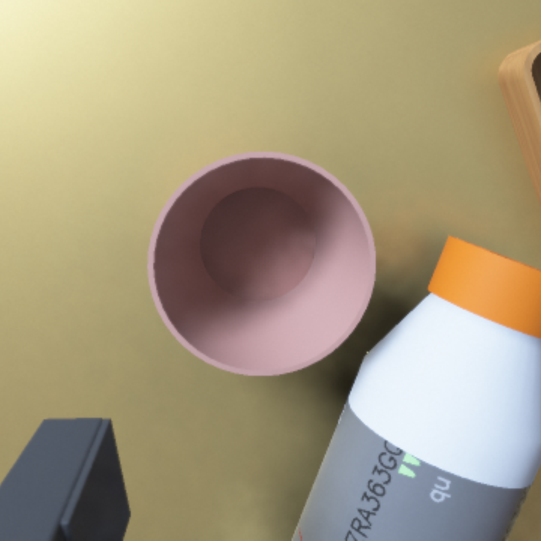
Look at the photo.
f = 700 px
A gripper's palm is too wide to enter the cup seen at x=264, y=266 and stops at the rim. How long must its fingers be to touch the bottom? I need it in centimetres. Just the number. 3.1
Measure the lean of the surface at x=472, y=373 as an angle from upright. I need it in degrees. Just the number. 59
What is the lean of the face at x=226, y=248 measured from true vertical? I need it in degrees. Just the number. 90
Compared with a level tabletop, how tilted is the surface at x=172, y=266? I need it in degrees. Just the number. 76
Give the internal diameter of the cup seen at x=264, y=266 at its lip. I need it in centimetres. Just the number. 4.3
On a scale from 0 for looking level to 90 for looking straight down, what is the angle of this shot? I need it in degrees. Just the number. 79
